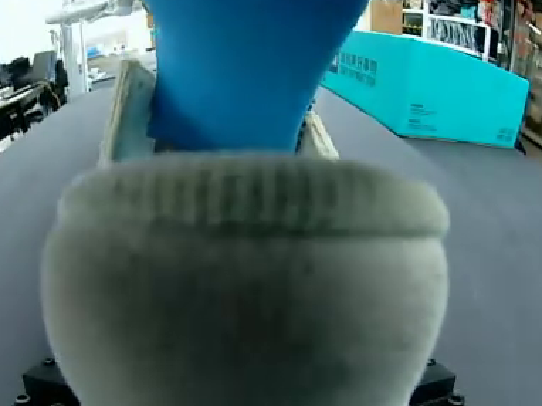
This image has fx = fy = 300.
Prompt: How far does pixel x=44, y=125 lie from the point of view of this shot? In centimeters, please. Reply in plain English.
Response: Relative to the camera, pixel x=44, y=125 sits at a depth of 49.3 cm.

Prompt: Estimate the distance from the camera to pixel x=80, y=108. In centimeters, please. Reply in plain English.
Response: The image puts pixel x=80, y=108 at a depth of 57.1 cm.

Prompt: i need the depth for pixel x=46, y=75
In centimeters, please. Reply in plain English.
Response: Measured from the camera, pixel x=46, y=75 is 163.0 cm away.

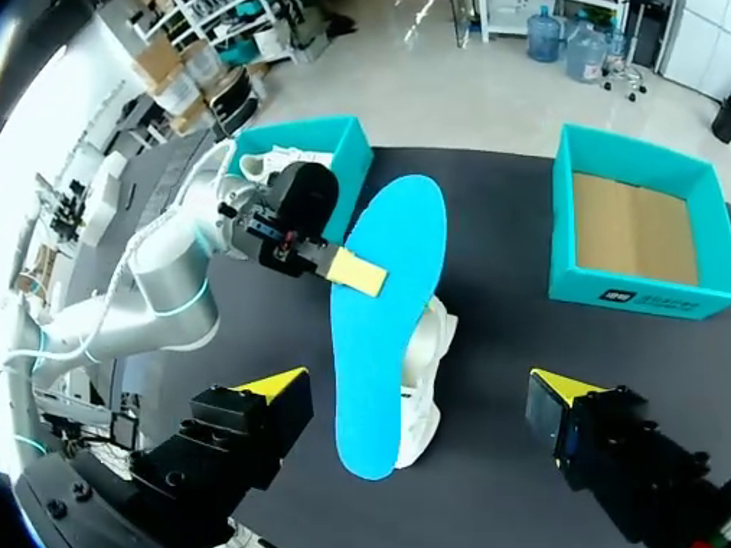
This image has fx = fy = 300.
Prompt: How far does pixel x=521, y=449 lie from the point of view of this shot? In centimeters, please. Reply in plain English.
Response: Relative to the camera, pixel x=521, y=449 sits at a depth of 39.0 cm.

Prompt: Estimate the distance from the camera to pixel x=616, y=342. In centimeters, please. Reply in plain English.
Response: The image puts pixel x=616, y=342 at a depth of 38.4 cm.

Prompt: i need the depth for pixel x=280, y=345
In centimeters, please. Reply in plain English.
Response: Measured from the camera, pixel x=280, y=345 is 61.0 cm away.

